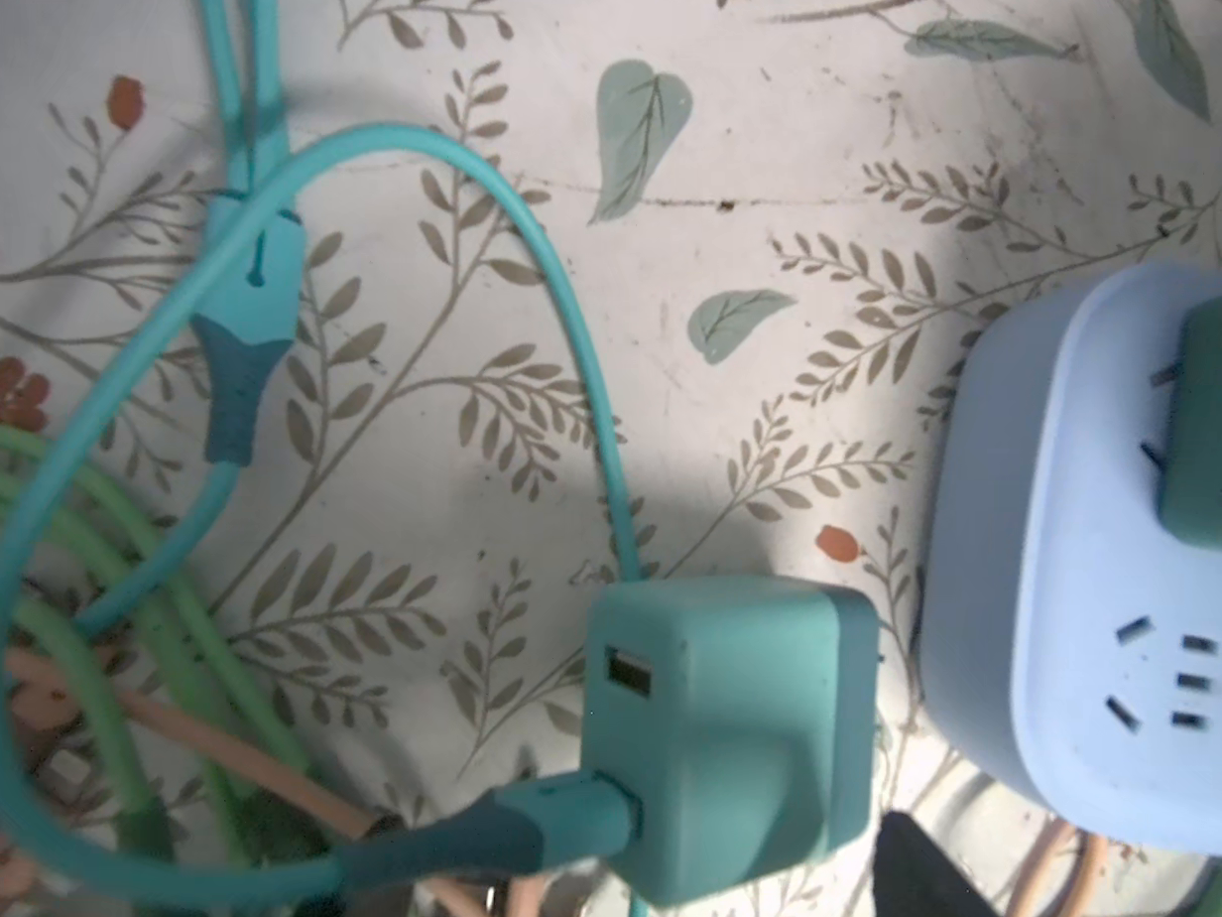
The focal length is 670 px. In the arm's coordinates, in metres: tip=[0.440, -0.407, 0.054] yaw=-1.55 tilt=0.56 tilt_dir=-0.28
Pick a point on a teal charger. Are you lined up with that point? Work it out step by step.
Teal charger: at (728, 730)
Going straight down, the gripper lands at: (634, 857)
Error right in the image ~ 0.012 m
Error up in the image ~ 0.018 m
Image right, in the arm's axes = (cos(yaw), sin(yaw)) = (cos(-1.55), sin(-1.55)) = (0.021, -1.000)
Image up, in the arm's axes = (-sin(yaw), cos(yaw)) = (1.000, 0.021)
Move = error right * image right + error up * image up = 0.012 * (0.021, -1.000) + 0.018 * (1.000, 0.021) = (0.018, -0.012) m
Goal = tip + move = (0.440, -0.407) + (0.018, -0.012) = (0.458, -0.419) m
Distance to move = sqrt(0.018**2 + (-0.012)**2) = 0.022 m
Lined up (within 0.02 m)? 0.022 >= 0.02, so no
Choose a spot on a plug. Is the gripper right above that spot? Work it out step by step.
Plug: at (245, 317)
Going straight down, the gripper lands at: (634, 857)
Error right in the image ~ -0.058 m
Error up in the image ~ 0.074 m
Image right, in the arm's axes = (cos(yaw), sin(yaw)) = (cos(-1.55), sin(-1.55)) = (0.021, -1.000)
Image up, in the arm's axes = (-sin(yaw), cos(yaw)) = (1.000, 0.021)
Move = error right * image right + error up * image up = -0.058 * (0.021, -1.000) + 0.074 * (1.000, 0.021) = (0.073, 0.060) m
Goal = tip + move = (0.440, -0.407) + (0.073, 0.060) = (0.513, -0.347) m
Distance to move = sqrt(0.073**2 + 0.060**2) = 0.094 m
Lined up (within 0.02 m)? 0.094 >= 0.02, so no
